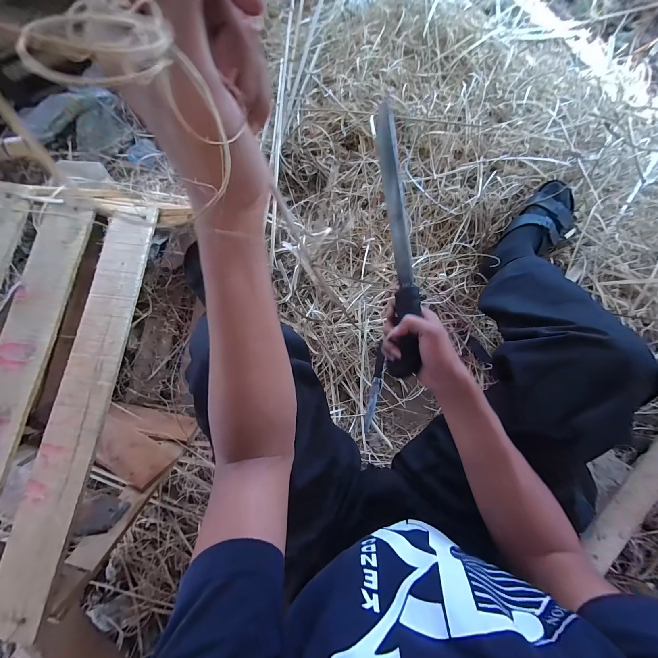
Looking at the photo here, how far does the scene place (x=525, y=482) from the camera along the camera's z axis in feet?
1.007

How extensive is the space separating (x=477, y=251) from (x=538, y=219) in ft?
0.441

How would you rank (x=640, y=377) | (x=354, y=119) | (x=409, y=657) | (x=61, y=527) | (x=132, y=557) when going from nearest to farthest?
(x=409, y=657) < (x=640, y=377) < (x=61, y=527) < (x=132, y=557) < (x=354, y=119)

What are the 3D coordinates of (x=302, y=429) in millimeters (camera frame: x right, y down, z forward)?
(-34, 128, 354)

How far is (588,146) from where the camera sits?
2.336ft

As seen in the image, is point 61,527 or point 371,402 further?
point 371,402

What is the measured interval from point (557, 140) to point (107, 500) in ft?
3.939

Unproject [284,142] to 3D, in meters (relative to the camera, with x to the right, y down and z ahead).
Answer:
(-0.125, -0.529, 0.787)

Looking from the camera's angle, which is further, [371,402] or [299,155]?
[299,155]

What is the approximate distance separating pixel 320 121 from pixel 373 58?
0.212 metres

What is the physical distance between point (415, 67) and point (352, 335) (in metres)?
0.721

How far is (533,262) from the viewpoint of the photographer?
0.523 meters

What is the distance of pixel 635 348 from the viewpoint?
313 mm

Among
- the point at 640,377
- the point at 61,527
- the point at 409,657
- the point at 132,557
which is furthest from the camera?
the point at 132,557

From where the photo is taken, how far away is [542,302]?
438 mm

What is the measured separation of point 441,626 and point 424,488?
9.15 inches

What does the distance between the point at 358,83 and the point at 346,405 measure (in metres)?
0.850

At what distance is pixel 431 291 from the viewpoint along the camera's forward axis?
70.5 centimetres

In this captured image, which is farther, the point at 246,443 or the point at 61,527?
the point at 61,527

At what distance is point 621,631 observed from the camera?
188mm

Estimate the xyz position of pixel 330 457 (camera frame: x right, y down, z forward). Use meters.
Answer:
(0.001, 0.175, 0.378)

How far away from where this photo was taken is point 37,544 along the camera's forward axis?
1.178ft

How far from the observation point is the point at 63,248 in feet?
1.528
